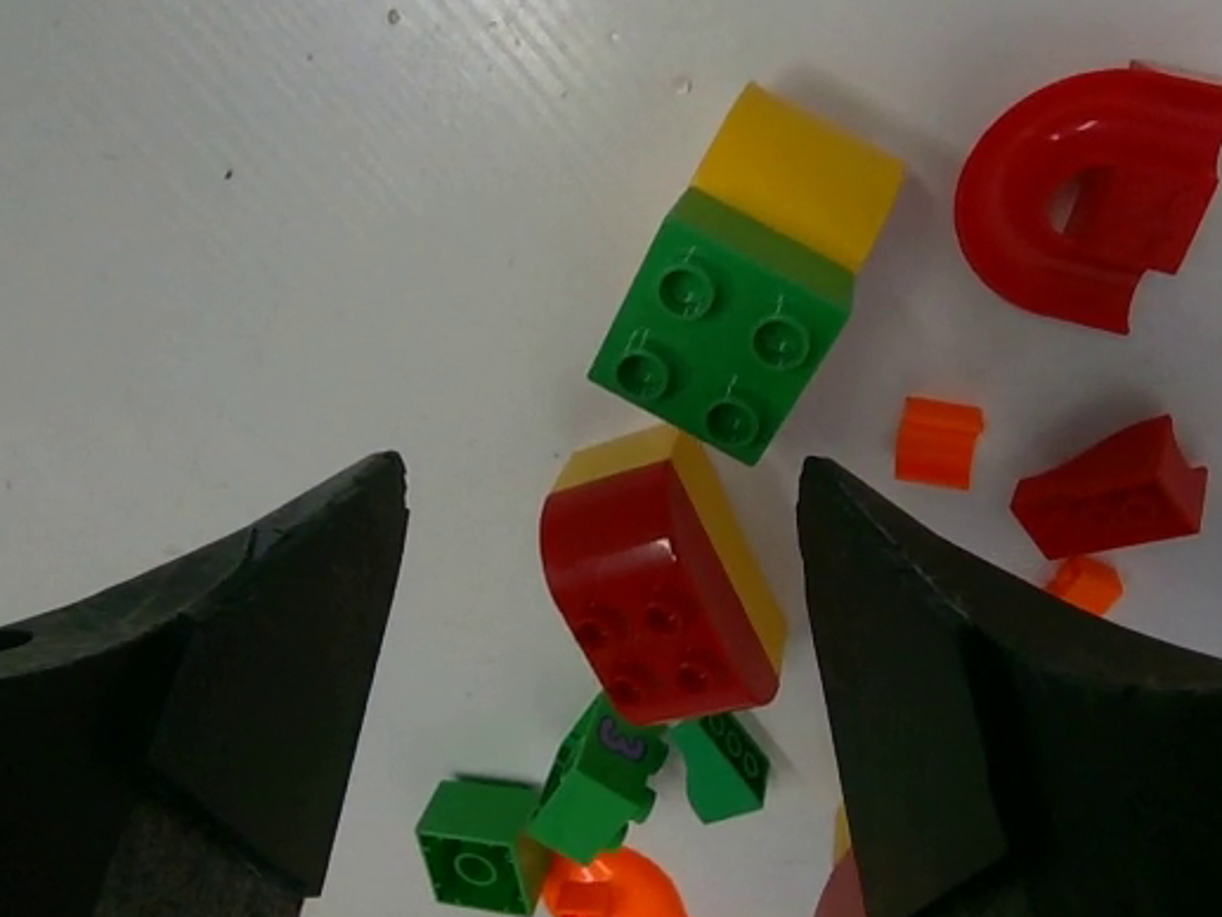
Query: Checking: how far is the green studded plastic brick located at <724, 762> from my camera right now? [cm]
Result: 24.0
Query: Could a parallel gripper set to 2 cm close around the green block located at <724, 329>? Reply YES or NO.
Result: NO.
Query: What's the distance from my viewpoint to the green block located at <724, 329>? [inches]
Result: 5.6
